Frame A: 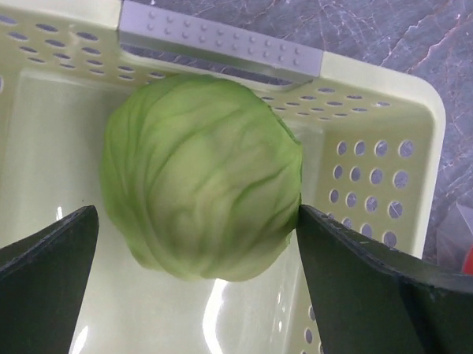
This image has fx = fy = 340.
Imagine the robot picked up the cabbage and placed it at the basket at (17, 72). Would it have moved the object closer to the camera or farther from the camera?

farther

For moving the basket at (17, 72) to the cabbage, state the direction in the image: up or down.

down

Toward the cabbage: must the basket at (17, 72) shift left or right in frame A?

right

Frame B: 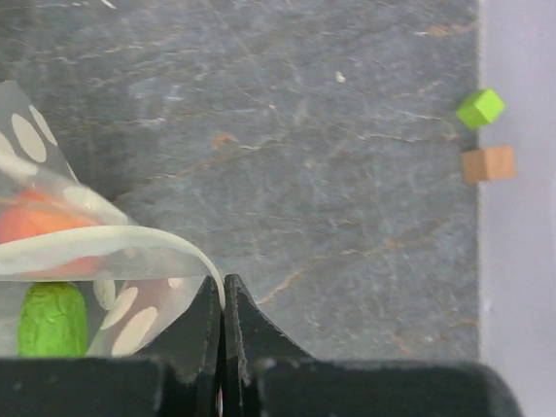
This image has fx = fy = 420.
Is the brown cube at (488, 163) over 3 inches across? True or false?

False.

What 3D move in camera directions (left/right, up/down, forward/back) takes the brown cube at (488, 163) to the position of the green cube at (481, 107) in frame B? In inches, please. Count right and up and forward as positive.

-0.2, +2.1, +0.1

